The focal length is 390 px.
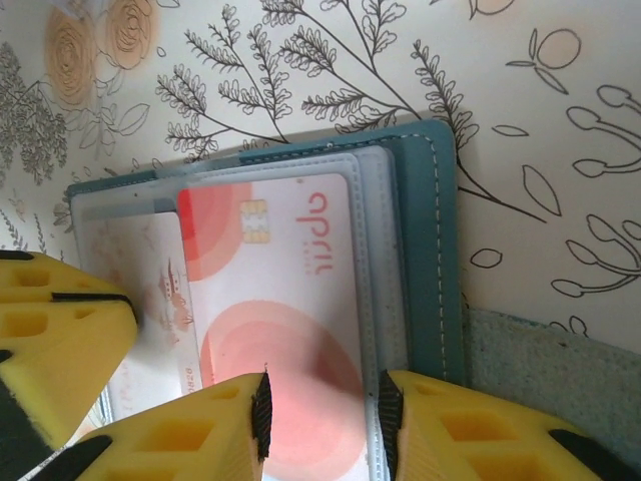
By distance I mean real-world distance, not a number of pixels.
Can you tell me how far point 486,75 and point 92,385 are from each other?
0.132 metres

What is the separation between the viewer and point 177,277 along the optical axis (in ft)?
0.403

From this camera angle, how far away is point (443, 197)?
0.083m

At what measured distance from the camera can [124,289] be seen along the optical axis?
142mm

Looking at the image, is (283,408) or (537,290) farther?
(283,408)

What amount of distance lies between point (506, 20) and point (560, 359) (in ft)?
0.222

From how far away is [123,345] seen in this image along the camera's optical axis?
0.413 ft

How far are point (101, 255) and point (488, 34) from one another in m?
0.143

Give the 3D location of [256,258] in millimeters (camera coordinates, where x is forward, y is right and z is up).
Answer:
(105, -18, -5)

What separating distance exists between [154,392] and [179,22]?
12.7 centimetres

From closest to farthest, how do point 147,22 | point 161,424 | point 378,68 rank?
point 161,424, point 378,68, point 147,22

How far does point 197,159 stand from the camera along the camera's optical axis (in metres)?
0.126

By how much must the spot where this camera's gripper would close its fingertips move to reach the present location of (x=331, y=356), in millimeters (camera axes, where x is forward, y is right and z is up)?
(5, 1, 6)

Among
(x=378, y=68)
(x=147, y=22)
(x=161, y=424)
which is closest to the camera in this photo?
(x=161, y=424)

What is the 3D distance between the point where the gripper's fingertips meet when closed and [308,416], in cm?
1.8

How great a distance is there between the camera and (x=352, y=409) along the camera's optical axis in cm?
9.9

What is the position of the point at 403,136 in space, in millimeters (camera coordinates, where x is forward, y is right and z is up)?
(85, 17, 23)

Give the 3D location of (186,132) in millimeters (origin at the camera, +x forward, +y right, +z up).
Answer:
(127, -44, 35)

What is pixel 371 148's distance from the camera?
0.283 feet

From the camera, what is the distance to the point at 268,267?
10.3 cm

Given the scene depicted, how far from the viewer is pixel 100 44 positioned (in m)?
0.145

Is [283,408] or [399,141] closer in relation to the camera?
[399,141]

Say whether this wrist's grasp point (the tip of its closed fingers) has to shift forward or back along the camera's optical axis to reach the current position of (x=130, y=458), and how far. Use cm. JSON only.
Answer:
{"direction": "back", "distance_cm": 3.6}

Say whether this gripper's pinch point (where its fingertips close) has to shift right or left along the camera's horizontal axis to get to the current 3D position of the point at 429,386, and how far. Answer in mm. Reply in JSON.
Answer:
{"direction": "right", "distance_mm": 20}

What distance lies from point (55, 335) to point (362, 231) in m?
0.086

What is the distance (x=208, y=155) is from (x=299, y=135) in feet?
0.116

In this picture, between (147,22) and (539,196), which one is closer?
(539,196)
